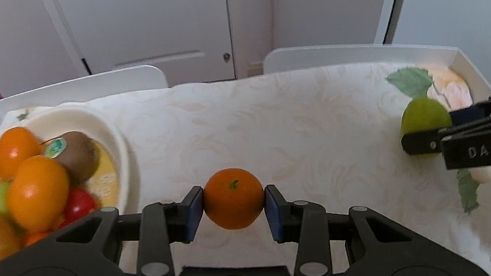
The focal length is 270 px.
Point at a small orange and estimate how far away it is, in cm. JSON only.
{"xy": [232, 193], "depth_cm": 13.9}
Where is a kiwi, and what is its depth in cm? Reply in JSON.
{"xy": [80, 158], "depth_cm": 19.9}
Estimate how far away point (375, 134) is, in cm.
22.8
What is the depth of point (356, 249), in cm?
7.7
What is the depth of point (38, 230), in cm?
14.5
